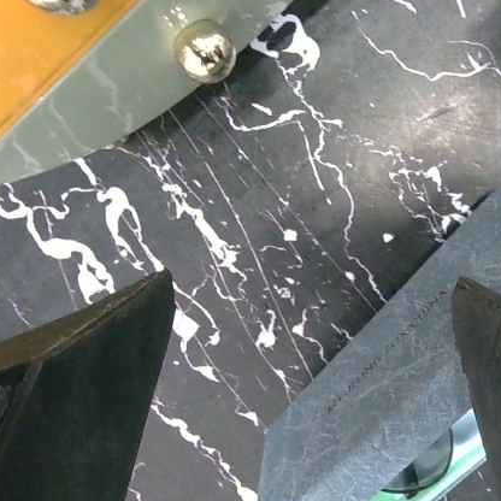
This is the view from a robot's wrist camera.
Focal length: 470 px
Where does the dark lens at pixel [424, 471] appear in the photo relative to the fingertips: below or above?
below

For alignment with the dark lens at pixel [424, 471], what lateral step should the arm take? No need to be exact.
5 centimeters to the right

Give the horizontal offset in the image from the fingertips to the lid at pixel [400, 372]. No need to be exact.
3 centimeters to the right

